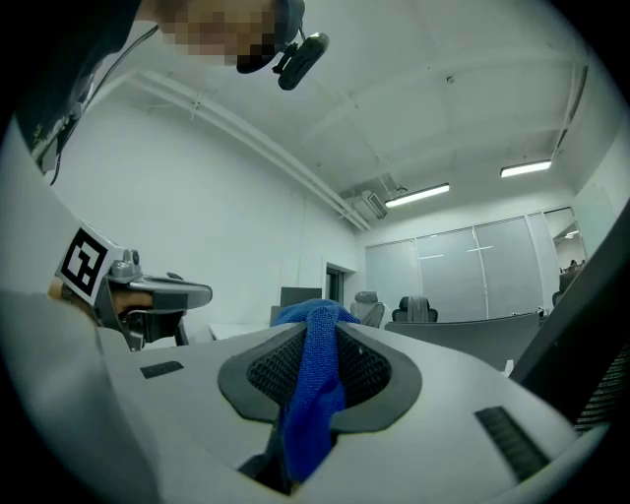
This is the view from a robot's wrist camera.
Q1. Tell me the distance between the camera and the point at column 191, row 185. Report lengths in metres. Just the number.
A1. 1.19

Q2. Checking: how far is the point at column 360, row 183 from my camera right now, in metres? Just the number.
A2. 3.05

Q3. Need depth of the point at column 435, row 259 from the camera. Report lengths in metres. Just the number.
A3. 2.44

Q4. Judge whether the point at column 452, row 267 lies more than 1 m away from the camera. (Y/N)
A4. Y

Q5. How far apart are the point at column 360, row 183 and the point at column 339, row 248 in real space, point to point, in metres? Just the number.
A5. 1.52

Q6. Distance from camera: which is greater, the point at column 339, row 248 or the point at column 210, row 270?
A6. point at column 339, row 248

